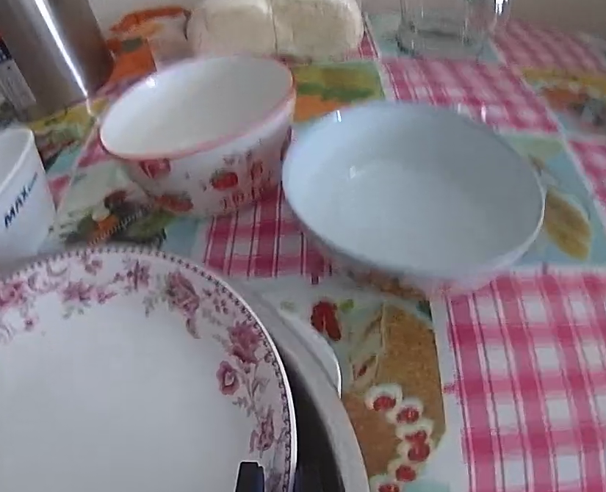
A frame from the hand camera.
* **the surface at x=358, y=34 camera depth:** 369 mm
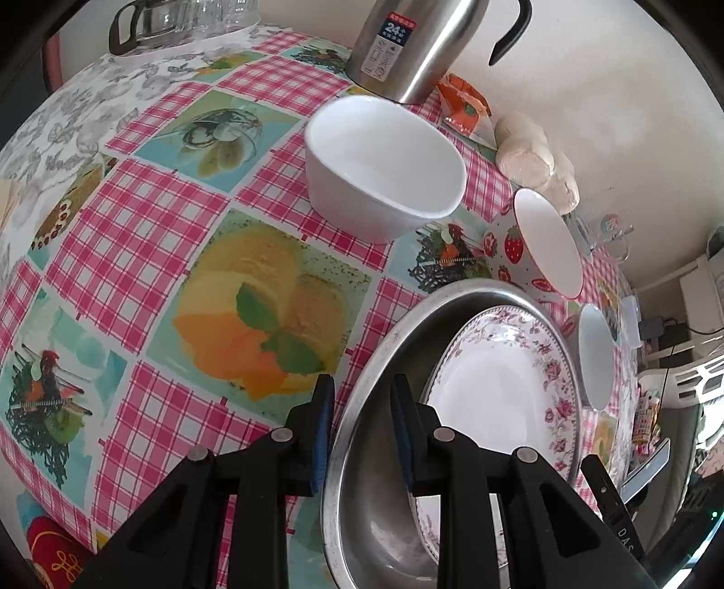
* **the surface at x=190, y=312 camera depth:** 146 mm
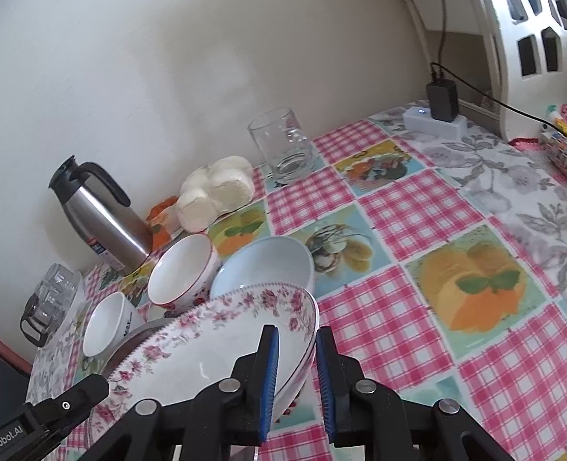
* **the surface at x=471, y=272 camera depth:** 222 mm
